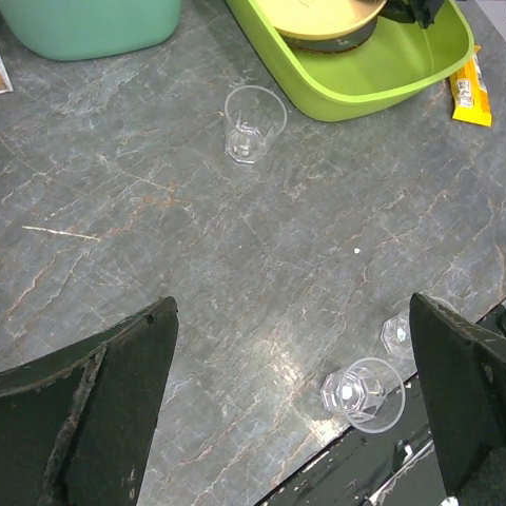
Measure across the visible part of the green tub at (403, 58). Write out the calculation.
Real span: about 25.7 cm
Edges: (264, 60), (467, 60)
Span in pixels = 467 - 264 = 203 px
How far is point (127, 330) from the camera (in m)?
0.110
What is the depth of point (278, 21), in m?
0.501
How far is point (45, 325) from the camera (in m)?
0.369
